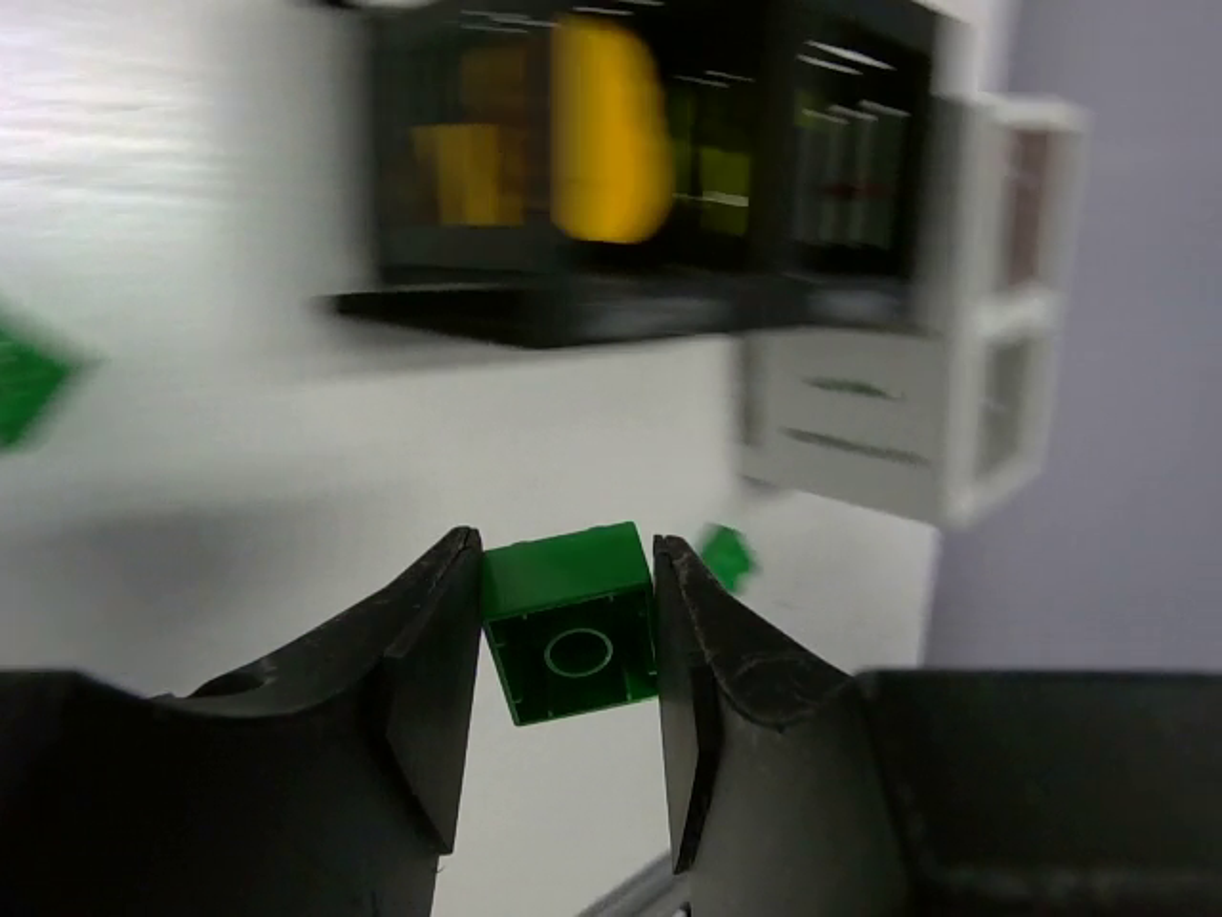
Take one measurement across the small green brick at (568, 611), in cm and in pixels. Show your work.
Real span ≈ 3.6 cm
Edge pixels: (554, 538), (588, 710)
Apparent span = √((588 − 554)² + (710 − 538)²) = 175 px
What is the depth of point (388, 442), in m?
0.288
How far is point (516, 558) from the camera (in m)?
0.144
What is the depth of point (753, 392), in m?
0.430
